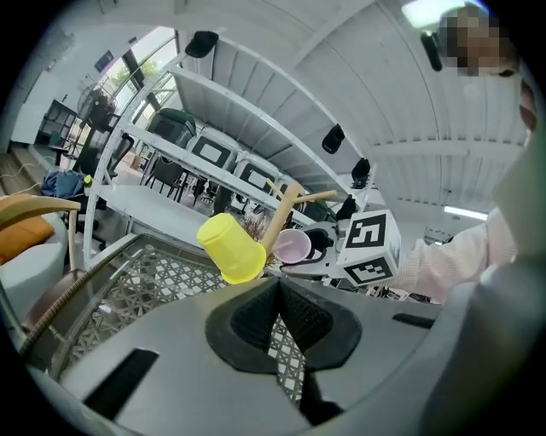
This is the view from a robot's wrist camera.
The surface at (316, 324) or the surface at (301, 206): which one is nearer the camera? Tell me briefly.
Closer: the surface at (316, 324)
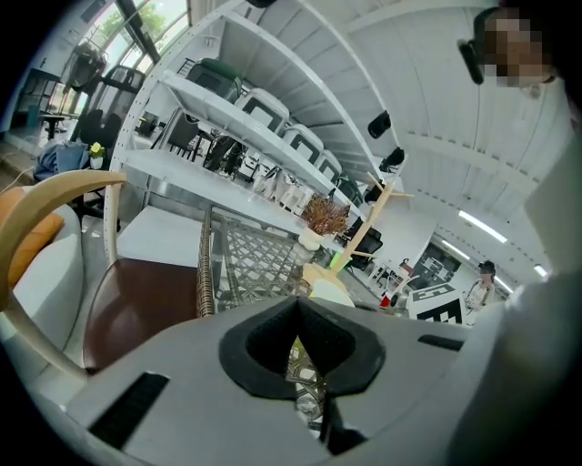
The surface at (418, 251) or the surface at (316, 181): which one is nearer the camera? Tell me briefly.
Closer: the surface at (316, 181)
